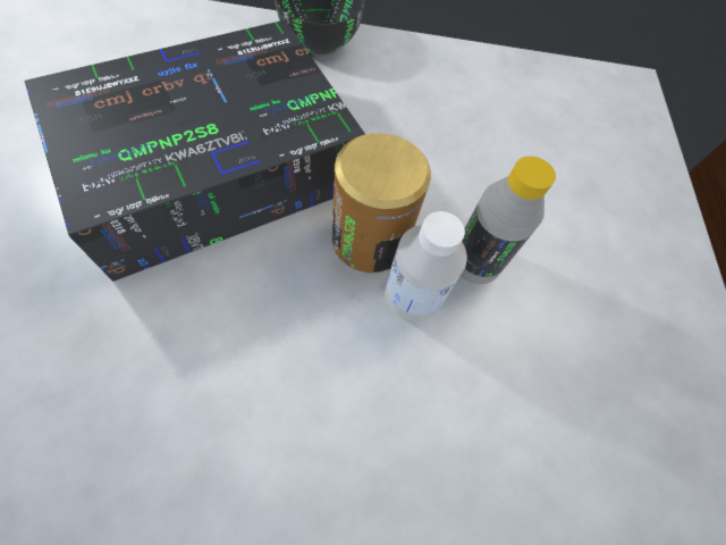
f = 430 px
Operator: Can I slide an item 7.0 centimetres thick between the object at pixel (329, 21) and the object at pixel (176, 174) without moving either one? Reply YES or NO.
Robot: NO.
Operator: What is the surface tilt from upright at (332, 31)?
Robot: Around 5°.
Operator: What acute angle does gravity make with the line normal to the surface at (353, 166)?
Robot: Around 0°.
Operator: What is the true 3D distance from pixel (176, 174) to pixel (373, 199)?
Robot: Around 16.4 centimetres.
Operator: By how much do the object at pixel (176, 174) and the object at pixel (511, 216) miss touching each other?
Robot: Around 11.5 centimetres.
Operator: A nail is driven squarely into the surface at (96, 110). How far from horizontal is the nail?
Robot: Around 90°.
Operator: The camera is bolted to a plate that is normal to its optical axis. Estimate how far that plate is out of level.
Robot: Around 28°.
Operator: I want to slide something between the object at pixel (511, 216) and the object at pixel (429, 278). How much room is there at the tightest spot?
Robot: Around 2.3 centimetres.
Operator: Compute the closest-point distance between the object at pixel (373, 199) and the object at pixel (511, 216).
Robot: Around 4.5 centimetres.
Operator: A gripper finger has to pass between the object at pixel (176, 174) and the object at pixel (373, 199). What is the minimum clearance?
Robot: Around 2.4 centimetres.
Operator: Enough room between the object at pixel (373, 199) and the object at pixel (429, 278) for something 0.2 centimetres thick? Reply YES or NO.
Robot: YES.
